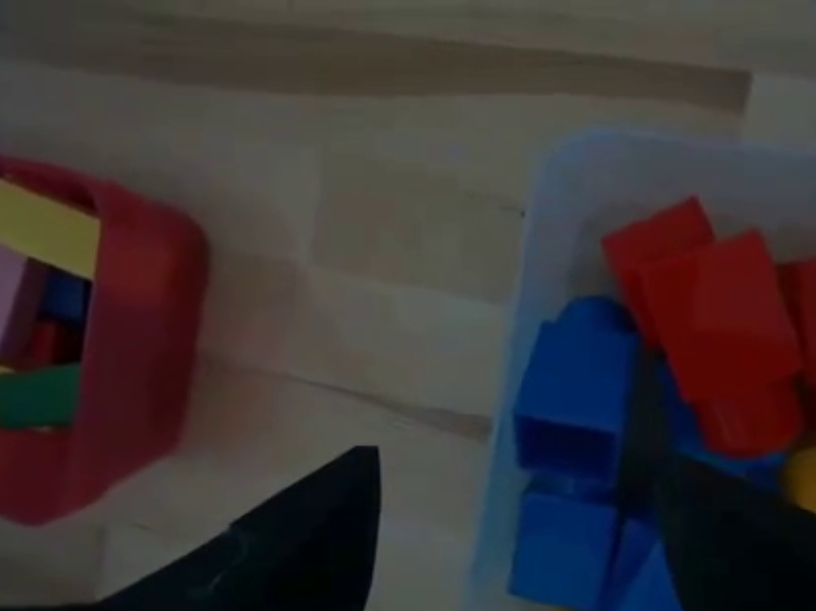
Prompt: I want to add a text label beside the red bar block located at x=677, y=229 on its side facing the gripper. Should it go to the right or left of the red bar block located at x=677, y=229? Return JSON.
Response: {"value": "left"}

Prompt: In a right-to-left scan of the image, is the red bar block located at x=677, y=229 met after or before the midpoint? Return JSON.
Response: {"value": "before"}

Prompt: Would a robot be mistaken if it reported that the yellow block located at x=34, y=225 appears left of the blue cube located at x=566, y=536 in the camera image? Return JSON.
Response: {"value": "no"}

Prompt: To have a horizontal scan of the image reach the blue cube located at x=566, y=536 only after the yellow block located at x=34, y=225, should it begin at the left or right edge? Return JSON.
Response: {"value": "left"}

